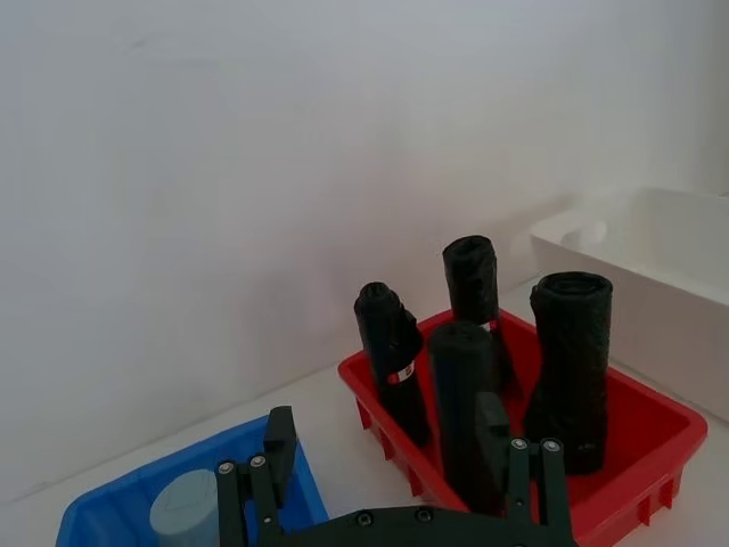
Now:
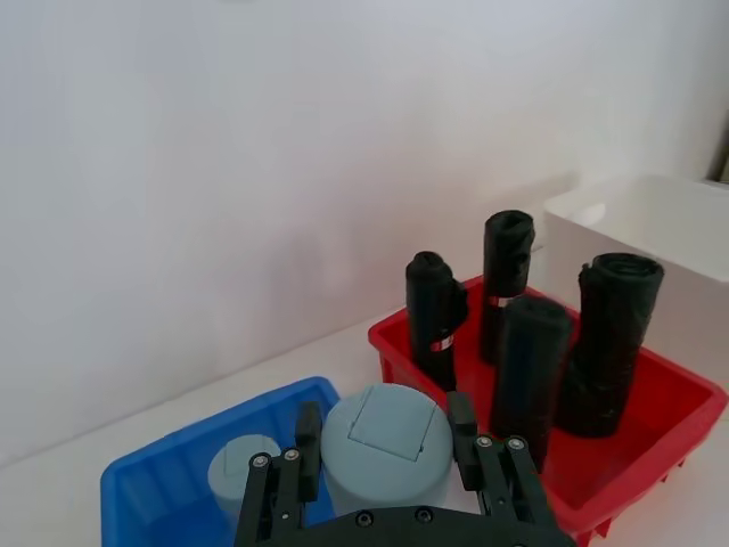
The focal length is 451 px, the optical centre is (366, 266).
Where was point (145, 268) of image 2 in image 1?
[128, 312]
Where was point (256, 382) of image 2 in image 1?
[244, 420]
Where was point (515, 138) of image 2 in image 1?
[499, 164]
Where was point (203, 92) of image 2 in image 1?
[168, 149]
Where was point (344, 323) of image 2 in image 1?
[335, 359]
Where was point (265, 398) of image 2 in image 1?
[228, 434]
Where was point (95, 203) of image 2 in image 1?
[77, 255]
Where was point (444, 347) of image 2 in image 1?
[402, 378]
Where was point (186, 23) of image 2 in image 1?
[147, 90]
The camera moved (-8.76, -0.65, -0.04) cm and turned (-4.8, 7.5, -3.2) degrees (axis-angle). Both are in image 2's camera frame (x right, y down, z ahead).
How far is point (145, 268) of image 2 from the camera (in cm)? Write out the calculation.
In image 1: (128, 312)
Lens distortion: small
With the camera's turn undone = (128, 312) rotated by (4.8, -7.5, 3.2) degrees = (46, 260)
Shift in x = 46 - 145 = -99 px
Pixels from centre = 46 - 366 = -320 px
Depth = (focal length * move right - pixels from centre * move ahead) / shift = (451 * (-8.76) - (-320) * (-0.04)) / (-99) = (-3950.76 - 12.8) / (-99) = -3963.56 / (-99) = 40.0 cm
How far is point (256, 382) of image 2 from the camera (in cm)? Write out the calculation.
In image 1: (244, 420)
Lens distortion: small
With the camera's turn undone = (244, 420) rotated by (4.8, -7.5, 3.2) degrees = (174, 376)
Shift in x = 174 - 256 = -82 px
Pixels from centre = 174 - 366 = -192 px
Depth = (focal length * move right - pixels from centre * move ahead) / shift = (451 * (-8.76) - (-192) * (-0.04)) / (-82) = (-3950.76 - 7.68) / (-82) = -3958.44 / (-82) = 48.3 cm
